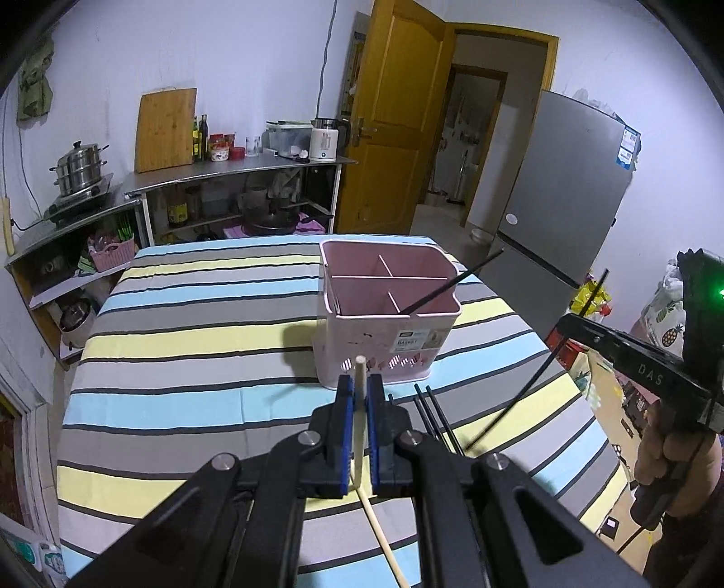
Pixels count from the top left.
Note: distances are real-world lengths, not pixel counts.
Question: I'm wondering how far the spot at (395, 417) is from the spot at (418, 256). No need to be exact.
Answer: 27 cm

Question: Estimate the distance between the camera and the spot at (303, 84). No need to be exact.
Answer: 127 cm

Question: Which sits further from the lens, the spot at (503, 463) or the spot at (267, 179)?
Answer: the spot at (267, 179)

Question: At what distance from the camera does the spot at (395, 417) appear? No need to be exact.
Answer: 9 cm

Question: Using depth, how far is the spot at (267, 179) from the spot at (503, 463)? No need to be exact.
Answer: 176 cm

